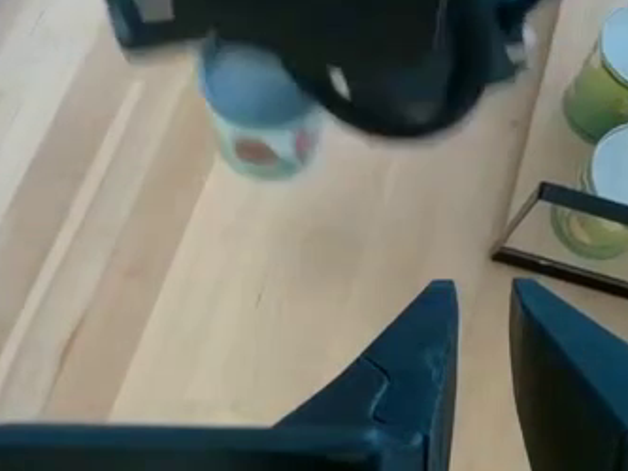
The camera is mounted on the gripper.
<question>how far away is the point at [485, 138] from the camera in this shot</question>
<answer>The depth of the point at [485, 138] is 19.7 inches.</answer>
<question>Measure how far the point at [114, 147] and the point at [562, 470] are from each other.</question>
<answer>The Euclidean distance from the point at [114, 147] to the point at [562, 470] measures 20.1 inches.</answer>
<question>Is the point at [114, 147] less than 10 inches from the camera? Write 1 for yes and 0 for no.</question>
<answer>0</answer>
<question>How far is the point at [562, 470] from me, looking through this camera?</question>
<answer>The point at [562, 470] lies at roughly 2.9 inches from the camera.</answer>
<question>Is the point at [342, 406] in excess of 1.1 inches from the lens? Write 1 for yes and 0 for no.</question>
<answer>1</answer>
